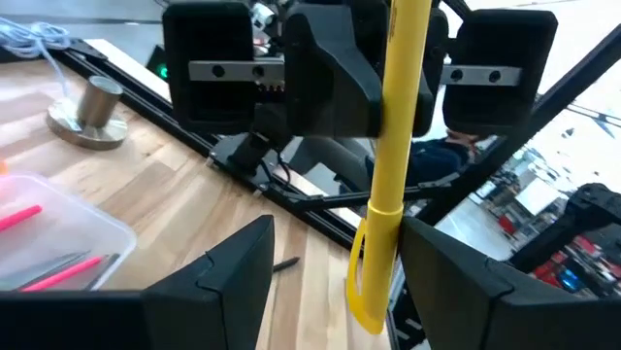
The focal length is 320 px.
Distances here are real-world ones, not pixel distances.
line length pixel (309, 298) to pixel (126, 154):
14 inches
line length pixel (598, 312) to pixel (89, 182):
19 inches
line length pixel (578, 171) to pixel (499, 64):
199 inches
